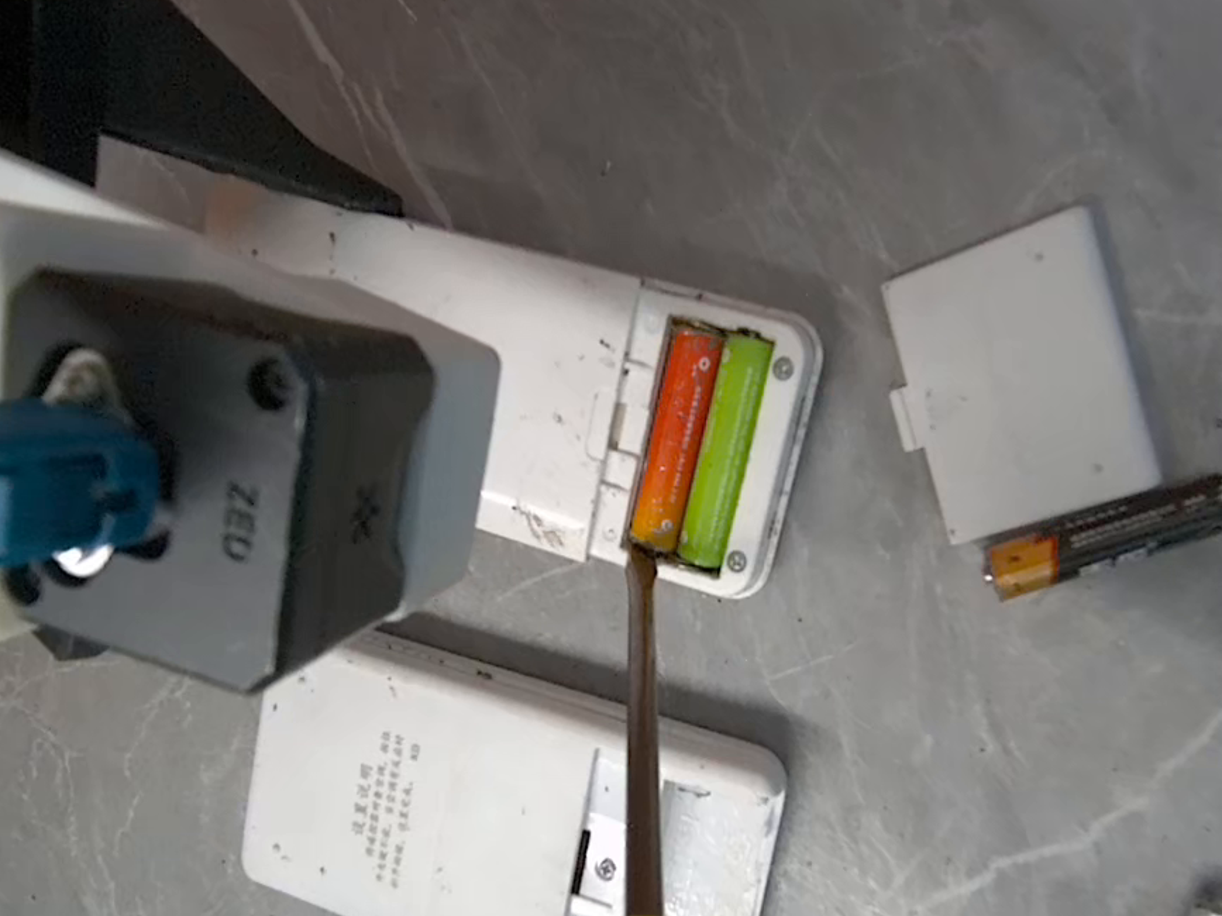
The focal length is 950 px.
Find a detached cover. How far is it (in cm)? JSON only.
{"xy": [1023, 368], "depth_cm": 17.9}
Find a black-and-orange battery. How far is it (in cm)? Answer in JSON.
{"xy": [1111, 537], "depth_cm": 17.3}
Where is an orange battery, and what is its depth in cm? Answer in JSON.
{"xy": [678, 434], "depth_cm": 18.5}
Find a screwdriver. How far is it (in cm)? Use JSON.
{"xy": [646, 749], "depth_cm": 14.0}
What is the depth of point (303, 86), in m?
0.222
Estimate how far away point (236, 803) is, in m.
0.246
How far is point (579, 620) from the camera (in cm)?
21.4
